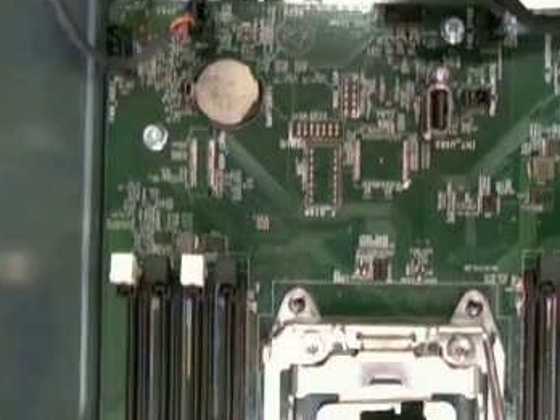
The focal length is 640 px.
How far should the jaws open to grab the coin battery? Reply in plain English.
Answer:
The coin battery is roughly 0.020 meters across.
